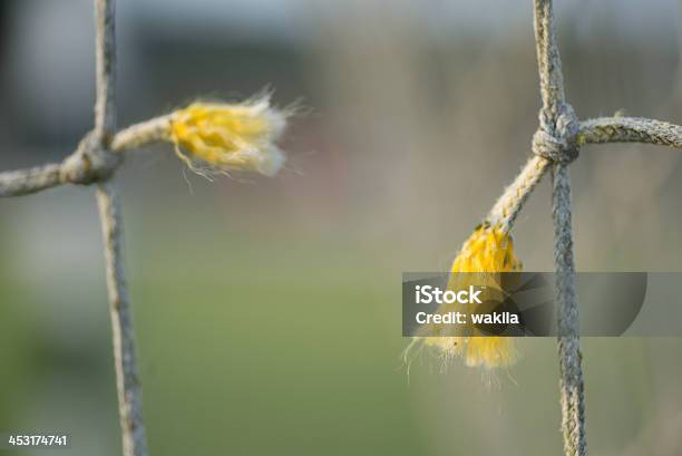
The length of the twisted rope strand near [517, 193] is what?
I make the twisted rope strand near [517, 193] about 1.8 cm.

Give me the longest visible dimension of the yellow frayed yarn near [486, 261].
I make the yellow frayed yarn near [486, 261] about 3.2 cm.

What gripper opening do I need for the rope knot near [557, 136]?
I'd estimate 1.3 cm.

The twisted rope strand near [517, 193]: how wide?
Just about 0.5 cm.

What's the camera depth reading for the yellow frayed yarn near [486, 261]?
Around 26.9 cm.

